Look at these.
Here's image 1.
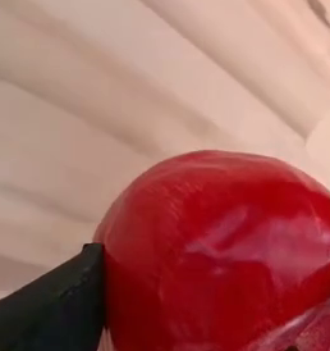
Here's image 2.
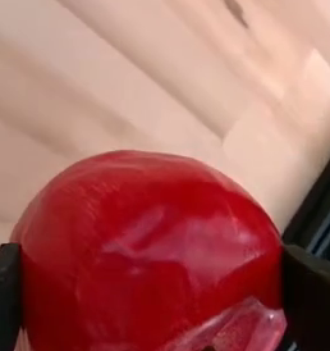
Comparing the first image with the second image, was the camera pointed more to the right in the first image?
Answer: No.
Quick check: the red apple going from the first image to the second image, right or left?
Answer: Left.
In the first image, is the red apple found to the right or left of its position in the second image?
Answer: Right.
